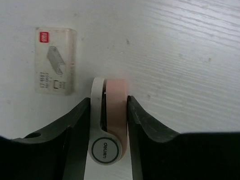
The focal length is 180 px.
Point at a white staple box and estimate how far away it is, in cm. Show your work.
Pixel: (55, 67)
Edges: (53, 93), (56, 28)
Apparent span = √((56 − 53)² + (93 − 28)²) = 65 px
Physical span ≈ 5.3 cm
Depth = focal length × physical span / apparent span = 180 × 5.3 / 65 = 14.7 cm
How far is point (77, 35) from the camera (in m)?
0.154
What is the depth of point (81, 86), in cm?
15.7
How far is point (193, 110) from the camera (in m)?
0.150
